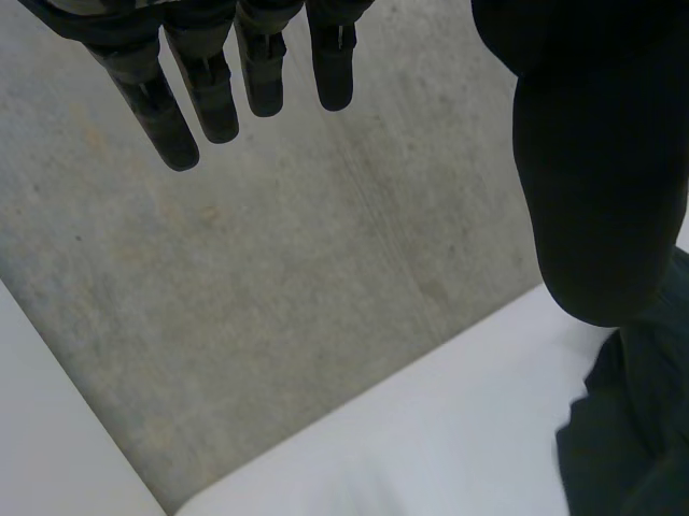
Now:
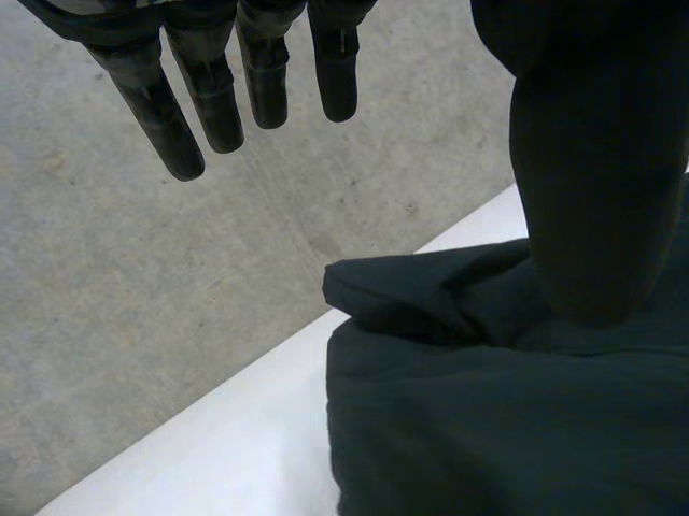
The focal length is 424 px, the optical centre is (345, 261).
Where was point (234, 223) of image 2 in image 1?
[355, 268]
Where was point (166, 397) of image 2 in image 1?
[287, 418]
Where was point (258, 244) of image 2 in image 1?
[375, 288]
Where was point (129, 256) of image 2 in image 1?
[265, 295]
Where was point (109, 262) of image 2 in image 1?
[248, 300]
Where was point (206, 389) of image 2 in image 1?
[321, 414]
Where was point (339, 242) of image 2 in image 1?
[447, 288]
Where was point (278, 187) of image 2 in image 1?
[395, 236]
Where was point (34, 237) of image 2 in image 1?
[192, 276]
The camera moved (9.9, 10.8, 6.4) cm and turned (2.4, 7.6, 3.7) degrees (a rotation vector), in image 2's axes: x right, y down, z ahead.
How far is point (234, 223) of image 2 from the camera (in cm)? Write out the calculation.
Same point in image 1: (355, 268)
Lens distortion: small
Without the rotation = (355, 268) rotated by (-2.4, -7.6, -3.7) degrees = (300, 287)
Shift in x = 300 - 234 = 66 px
Pixels from centre = 300 - 345 = -45 px
Depth = (focal length * move right - pixels from centre * move ahead) / shift = (424 * 9.9 - (-45) * 6.4) / 66 = (4197.6 - (-288)) / 66 = 4485.6 / 66 = 68.0 cm
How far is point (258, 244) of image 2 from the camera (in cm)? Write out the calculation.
Same point in image 1: (375, 288)
Lens distortion: small
Without the rotation = (375, 288) rotated by (-2.4, -7.6, -3.7) degrees = (321, 306)
Shift in x = 321 - 258 = 63 px
Pixels from centre = 321 - 345 = -24 px
Depth = (focal length * move right - pixels from centre * move ahead) / shift = (424 * 9.9 - (-24) * 6.4) / 63 = (4197.6 - (-153.6)) / 63 = 4351.2 / 63 = 69.1 cm
